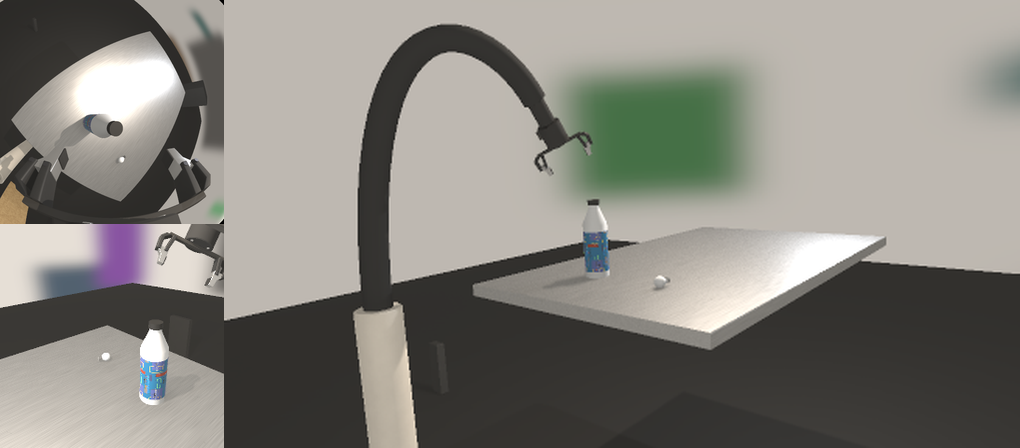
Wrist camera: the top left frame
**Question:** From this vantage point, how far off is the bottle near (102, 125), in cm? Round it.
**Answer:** about 21 cm

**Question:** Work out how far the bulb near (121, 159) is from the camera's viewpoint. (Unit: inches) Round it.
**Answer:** about 15 in

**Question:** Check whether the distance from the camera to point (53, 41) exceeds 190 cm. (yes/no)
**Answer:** no

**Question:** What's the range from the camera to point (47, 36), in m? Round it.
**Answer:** about 0.92 m

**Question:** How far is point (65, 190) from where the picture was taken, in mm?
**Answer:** about 975 mm

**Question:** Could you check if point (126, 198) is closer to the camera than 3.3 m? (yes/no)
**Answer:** yes

